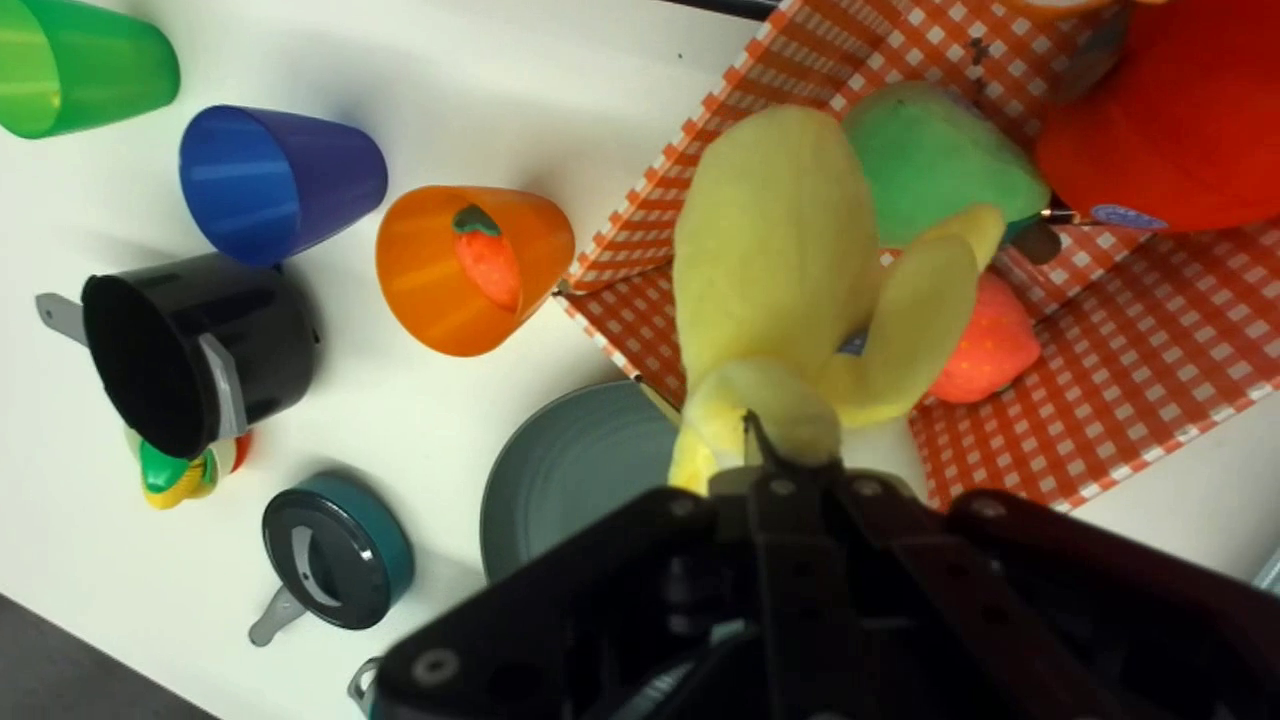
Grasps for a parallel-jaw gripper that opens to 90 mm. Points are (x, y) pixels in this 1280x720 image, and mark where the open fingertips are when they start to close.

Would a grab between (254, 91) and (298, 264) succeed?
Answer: Yes

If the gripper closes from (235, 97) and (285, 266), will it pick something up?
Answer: Yes

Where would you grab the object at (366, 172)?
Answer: [[257, 91], [310, 264]]

